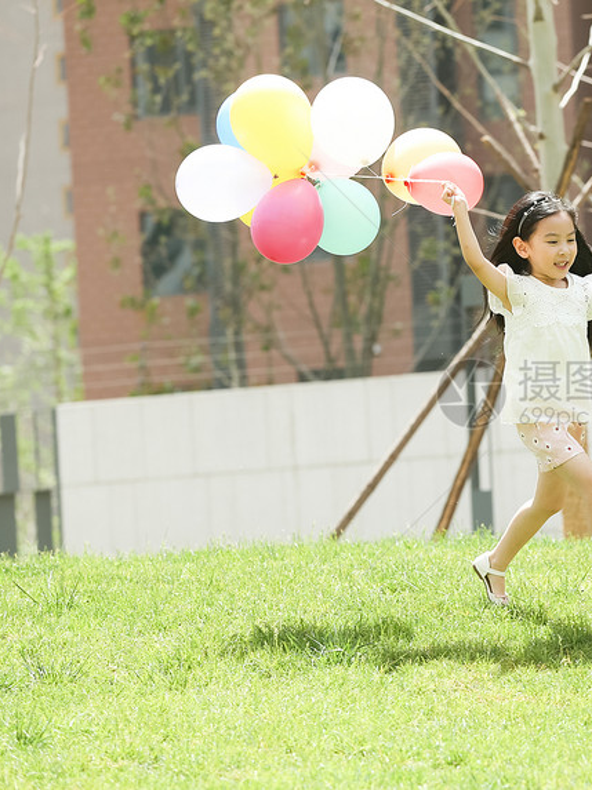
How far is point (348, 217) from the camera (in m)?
10.555
